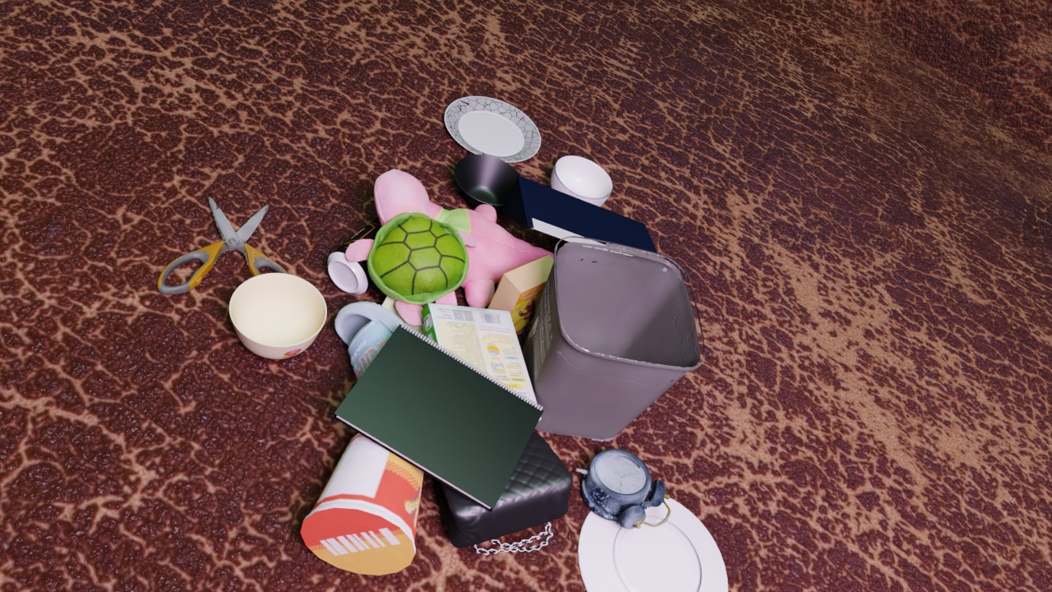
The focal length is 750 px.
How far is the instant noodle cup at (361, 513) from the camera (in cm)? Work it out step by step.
Edge pixels: (401, 458), (337, 568)
Actual size ≈ 14.5 cm
Size in pixels = √((401 − 337)² + (568 − 458)²) = 127 px
Depth = focal length × actual size / size in pixels = 750 × 14.5 / 127 = 85.6 cm
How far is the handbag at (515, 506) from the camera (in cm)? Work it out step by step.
Edge pixels: (444, 525), (566, 467)
Actual size ≈ 16.8 cm
Size in pixels = √((566 − 444)² + (525 − 467)²) = 135 px
Depth = focal length × actual size / size in pixels = 750 × 16.8 / 135 = 93.3 cm
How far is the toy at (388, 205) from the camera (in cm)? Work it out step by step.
Edge pixels: (392, 169), (417, 325)
Actual size ≈ 22.0 cm
Size in pixels = √((417 − 392)² + (325 − 169)²) = 158 px
Depth = focal length × actual size / size in pixels = 750 × 22.0 / 158 = 104.4 cm
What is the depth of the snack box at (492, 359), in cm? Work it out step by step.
Edge pixels: (423, 331), (540, 405)
Actual size ≈ 18.1 cm
Size in pixels = √((540 − 423)² + (405 − 331)²) = 138 px
Depth = focal length × actual size / size in pixels = 750 × 18.1 / 138 = 98.4 cm
